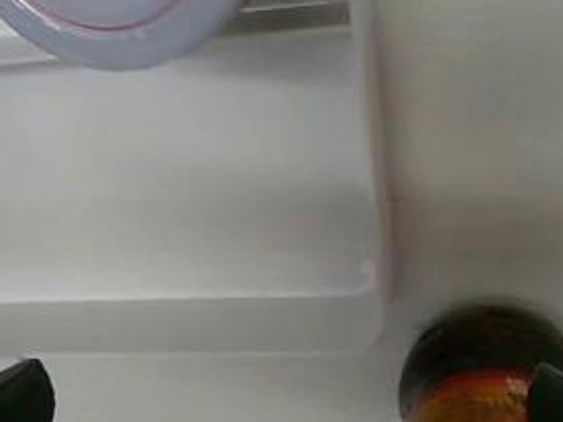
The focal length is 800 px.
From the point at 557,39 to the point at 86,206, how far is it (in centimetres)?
17.0

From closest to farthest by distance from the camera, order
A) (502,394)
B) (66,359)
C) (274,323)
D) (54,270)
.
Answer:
(502,394), (274,323), (54,270), (66,359)

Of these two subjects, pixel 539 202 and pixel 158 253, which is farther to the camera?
pixel 158 253

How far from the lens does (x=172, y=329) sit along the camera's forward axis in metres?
0.288

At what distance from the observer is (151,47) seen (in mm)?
162

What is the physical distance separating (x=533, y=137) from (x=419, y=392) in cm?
9.0

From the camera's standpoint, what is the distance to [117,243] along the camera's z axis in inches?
11.78

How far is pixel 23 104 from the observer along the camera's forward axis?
0.282 metres

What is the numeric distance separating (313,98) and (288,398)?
12.6 cm

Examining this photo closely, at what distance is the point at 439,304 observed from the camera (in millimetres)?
285

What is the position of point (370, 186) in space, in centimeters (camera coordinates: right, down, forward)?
(2.8, -0.7, 25.1)

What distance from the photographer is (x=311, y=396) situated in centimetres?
31.5

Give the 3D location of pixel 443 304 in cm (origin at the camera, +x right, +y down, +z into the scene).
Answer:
(5.9, 3.4, 28.4)

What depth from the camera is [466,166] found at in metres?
0.262

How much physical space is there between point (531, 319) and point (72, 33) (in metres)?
0.186

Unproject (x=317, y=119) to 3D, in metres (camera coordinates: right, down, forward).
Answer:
(0.012, -0.029, 0.263)

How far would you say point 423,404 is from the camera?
9.76 inches

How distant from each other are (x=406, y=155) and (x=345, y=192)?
24 mm

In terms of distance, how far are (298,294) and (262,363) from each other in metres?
0.039

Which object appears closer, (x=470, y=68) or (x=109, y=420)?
(x=470, y=68)

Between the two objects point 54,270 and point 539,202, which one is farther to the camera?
point 54,270

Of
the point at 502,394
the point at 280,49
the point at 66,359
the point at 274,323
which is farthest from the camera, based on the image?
the point at 66,359

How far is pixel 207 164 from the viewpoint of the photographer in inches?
10.94
